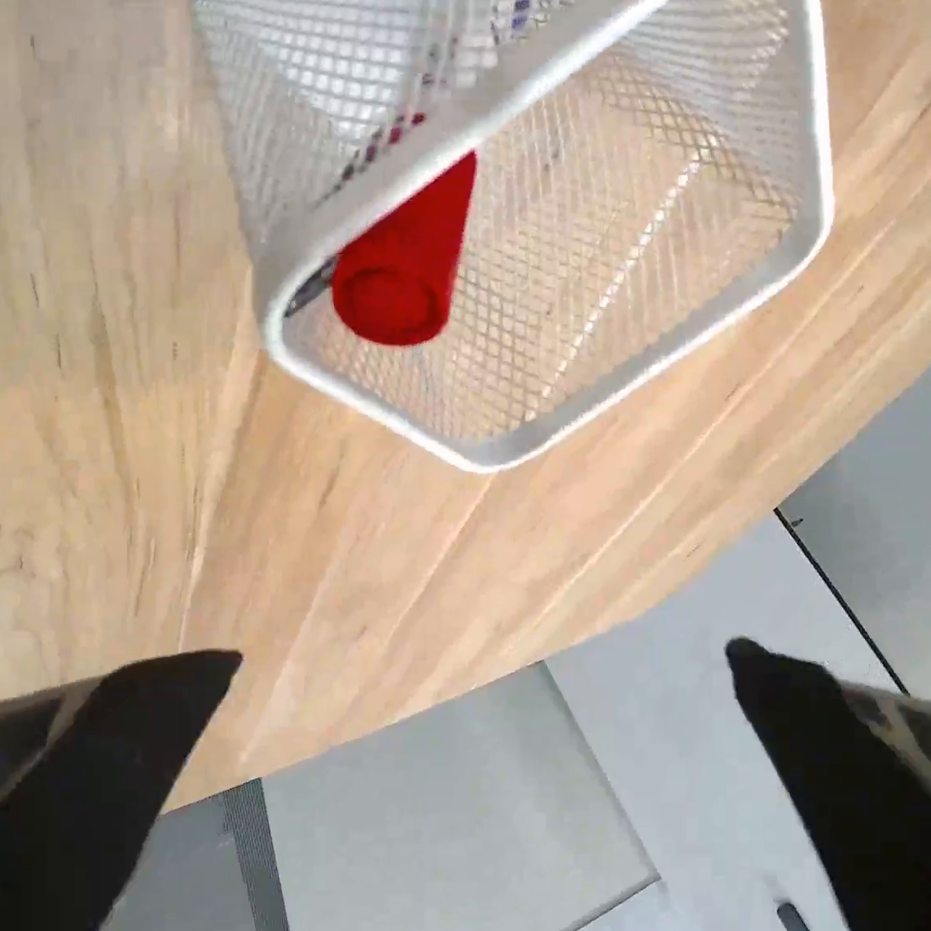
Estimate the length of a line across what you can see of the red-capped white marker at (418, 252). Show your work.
Real span: about 1.5 cm
Edges: (388, 212), (452, 297)
Apparent span = sqrt((452 - 388)^2 + (297 - 212)^2) = 106 px
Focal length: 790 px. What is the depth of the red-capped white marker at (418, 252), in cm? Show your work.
Distance = focal length * real span / apparent span = 790 * 1.5 / 106 = 11.2 cm
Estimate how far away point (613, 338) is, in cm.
18.8
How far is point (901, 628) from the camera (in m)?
2.086
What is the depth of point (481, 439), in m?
0.179
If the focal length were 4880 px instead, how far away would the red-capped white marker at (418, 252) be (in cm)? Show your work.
Distance = focal length * real span / apparent span = 4880 * 1.5 / 106 = 69.1 cm
